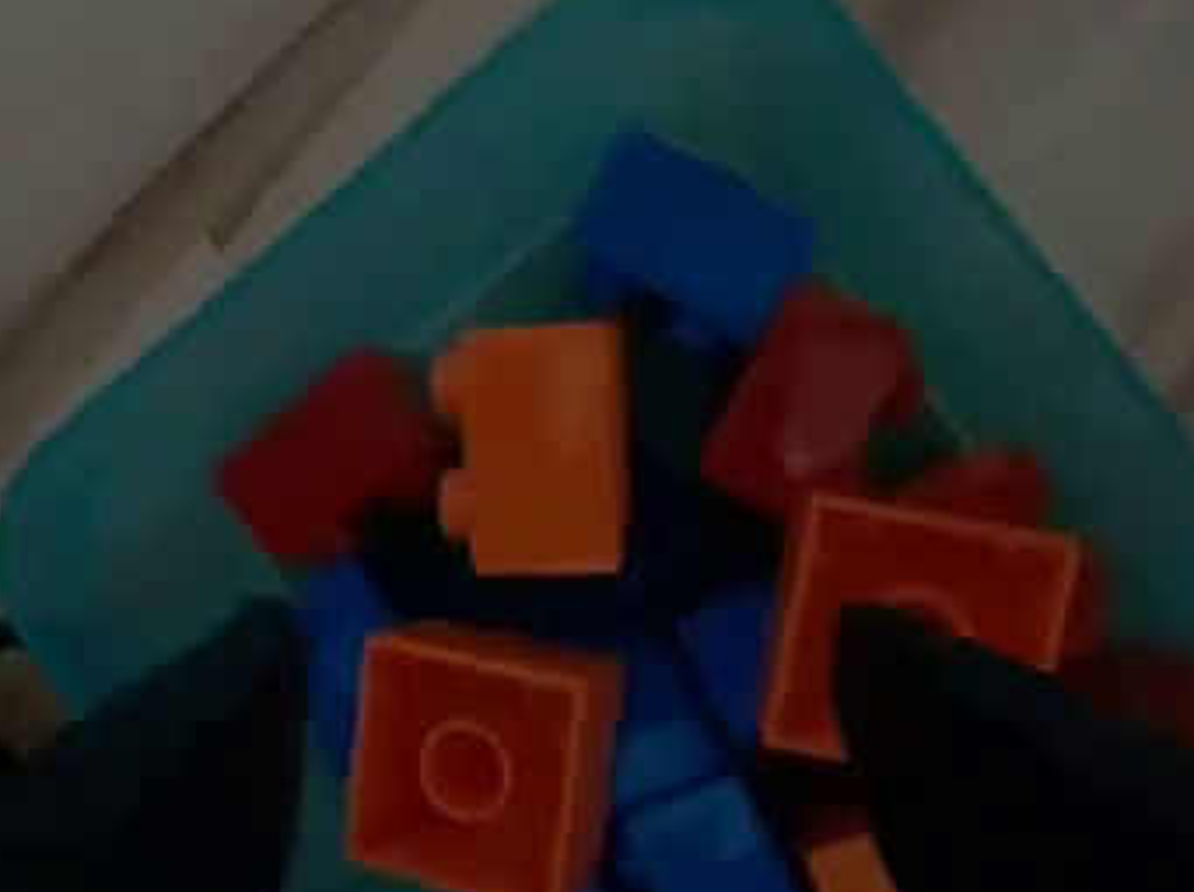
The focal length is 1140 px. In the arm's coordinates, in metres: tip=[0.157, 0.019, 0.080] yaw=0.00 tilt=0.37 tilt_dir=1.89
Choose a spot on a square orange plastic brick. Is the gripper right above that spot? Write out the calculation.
Square orange plastic brick: at (488, 704)
Going straight down, the gripper lands at: (603, 595)
Offset right in the picture ≈ -0.015 m
Offset up in the picture ≈ -0.014 m
Picture right, in the arm's axes = (cos(yaw), sin(yaw)) = (cos(0.00), sin(0.00)) = (1.000, 0.000)
Picture up, in the arm's axes = (-sin(yaw), cos(yaw)) = (0.000, 1.000)
Move = offset right · picture right + offset up · picture up = -0.015 · (1.000, 0.000) + (-0.014) · (0.000, 1.000) = (-0.015, -0.014) m
New position = tip + move = (0.157, 0.019) + (-0.015, -0.014) = (0.142, 0.005) m
Length of the move = √((-0.015)² + (-0.014)²) = 0.021 m
Lined up (within 0.02 m)? 0.021 ≥ 0.02, so no
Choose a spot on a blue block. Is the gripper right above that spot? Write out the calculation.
Blue block: at (681, 229)
Going straight down, the gripper lands at: (603, 595)
Offset right in the picture ≈ 0.012 m
Offset up in the picture ≈ 0.053 m
Picture right, in the arm's axes = (cos(yaw), sin(yaw)) = (cos(0.00), sin(0.00)) = (1.000, 0.000)
Picture up, in the arm's axes = (-sin(yaw), cos(yaw)) = (0.000, 1.000)
Move = offset right · picture right + offset up · picture up = 0.012 · (1.000, 0.000) + 0.053 · (0.000, 1.000) = (0.012, 0.053) m
New position = tip + move = (0.157, 0.019) + (0.012, 0.053) = (0.169, 0.072) m
Length of the move = √(0.012² + 0.053²) = 0.054 m
Lined up (within 0.02 m)? 0.054 ≥ 0.02, so no
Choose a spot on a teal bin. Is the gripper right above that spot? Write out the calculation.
Teal bin: at (698, 47)
Going straight down, the gripper lands at: (603, 595)
Offset right in the picture ≈ 0.014 m
Offset up in the picture ≈ 0.074 m
Picture right, in the arm's axes = (cos(yaw), sin(yaw)) = (cos(0.00), sin(0.00)) = (1.000, 0.000)
Picture up, in the arm's axes = (-sin(yaw), cos(yaw)) = (0.000, 1.000)
Move = offset right · picture right + offset up · picture up = 0.014 · (1.000, 0.000) + 0.074 · (0.000, 1.000) = (0.014, 0.074) m
New position = tip + move = (0.157, 0.019) + (0.014, 0.074) = (0.171, 0.093) m
Length of the move = √(0.014² + 0.074²) = 0.075 m
Lined up (within 0.02 m)? 0.075 ≥ 0.02, so no
